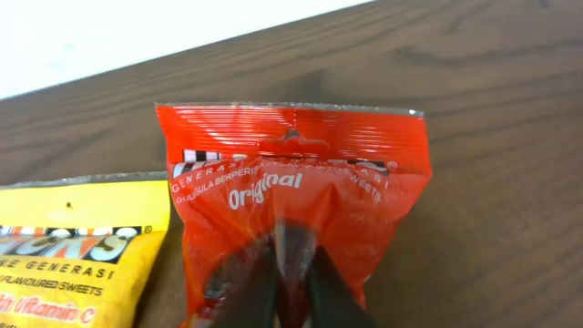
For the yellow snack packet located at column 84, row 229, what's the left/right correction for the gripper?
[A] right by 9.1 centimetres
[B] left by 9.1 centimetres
B
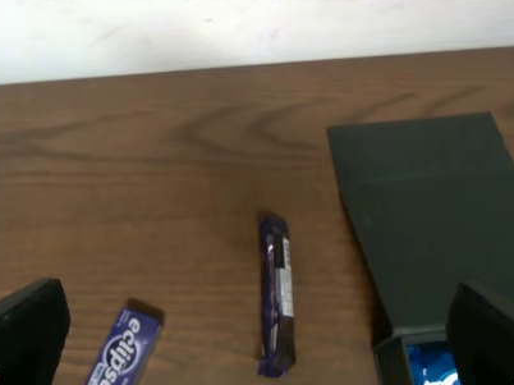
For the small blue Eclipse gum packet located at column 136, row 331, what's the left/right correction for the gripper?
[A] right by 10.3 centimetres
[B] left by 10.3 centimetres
B
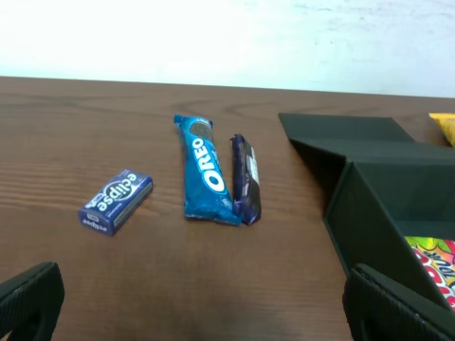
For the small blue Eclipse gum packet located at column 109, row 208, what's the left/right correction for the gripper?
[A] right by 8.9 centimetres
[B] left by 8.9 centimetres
B
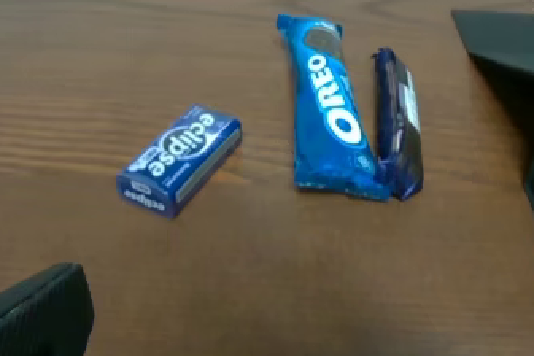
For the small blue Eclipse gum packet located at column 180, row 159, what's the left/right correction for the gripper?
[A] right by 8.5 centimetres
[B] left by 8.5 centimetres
B
